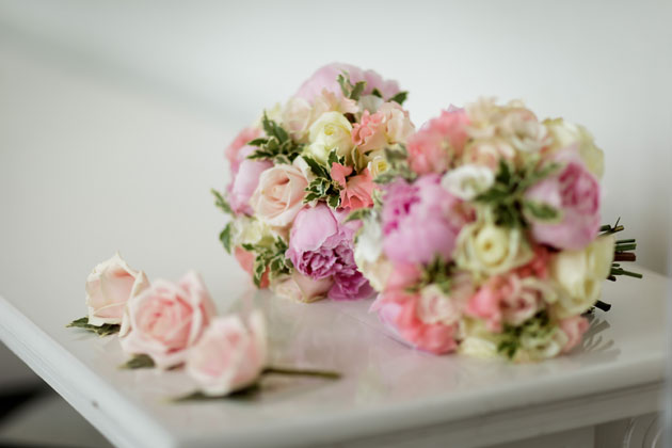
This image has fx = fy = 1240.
- the white rose at pixel (581, 275) overall length: 8 centimetres
- camera depth of the white rose at pixel (581, 275): 105 centimetres
